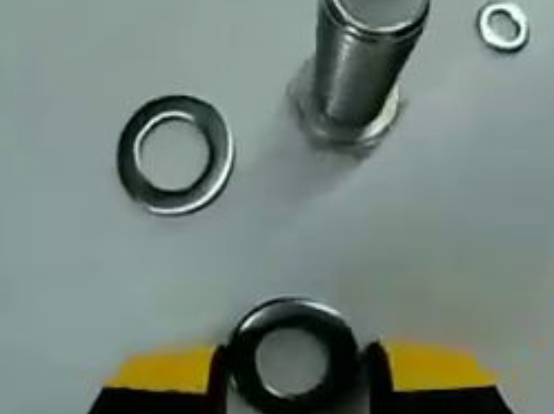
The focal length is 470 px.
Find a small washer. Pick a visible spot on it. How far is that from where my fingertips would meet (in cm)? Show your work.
Where the fingertips would meet: pixel (283, 320), depth: about 12.4 cm
Small washer: pixel (170, 203), depth: about 13.4 cm
Forward = object depth - fingertip depth = 13.4 - 12.4 = 1.0 cm
Right of the fingertips: about -3.3 cm
Down from the fingertips: about -3.1 cm
Straight-line distance = sqrt(forward^2 + right^2 + down^2) = sqrt(1.0^2 + (-3.3)^2 + (-3.1)^2) = 4.6 cm
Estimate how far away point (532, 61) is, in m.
0.143
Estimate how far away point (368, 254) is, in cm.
13.0
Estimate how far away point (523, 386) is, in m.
0.119
